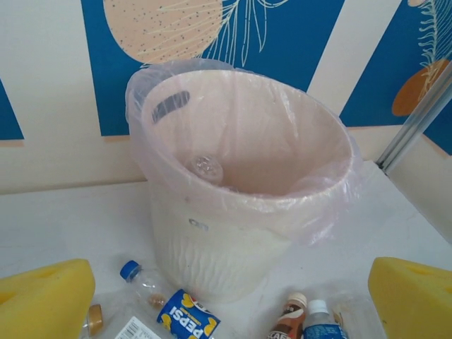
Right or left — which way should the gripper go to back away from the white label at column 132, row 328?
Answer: Right.
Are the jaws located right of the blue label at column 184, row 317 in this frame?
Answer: Yes.
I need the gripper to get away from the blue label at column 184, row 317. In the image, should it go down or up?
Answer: Up.
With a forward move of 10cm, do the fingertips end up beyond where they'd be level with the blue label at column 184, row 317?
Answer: No.
